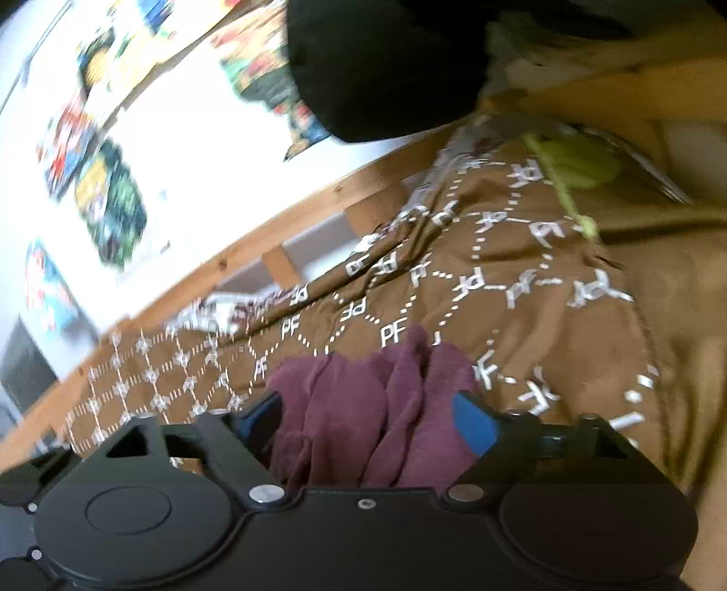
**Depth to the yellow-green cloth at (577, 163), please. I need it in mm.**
Approximately 274 millimeters.

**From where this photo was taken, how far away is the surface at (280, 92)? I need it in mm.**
Roughly 568 millimeters.

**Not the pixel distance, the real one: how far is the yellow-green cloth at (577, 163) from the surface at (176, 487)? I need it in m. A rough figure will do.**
Straight line: 0.38 meters.

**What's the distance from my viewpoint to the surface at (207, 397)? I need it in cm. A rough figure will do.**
I'd say 49 centimeters.

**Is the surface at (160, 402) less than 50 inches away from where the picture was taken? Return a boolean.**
True

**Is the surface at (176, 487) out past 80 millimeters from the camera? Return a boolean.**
False

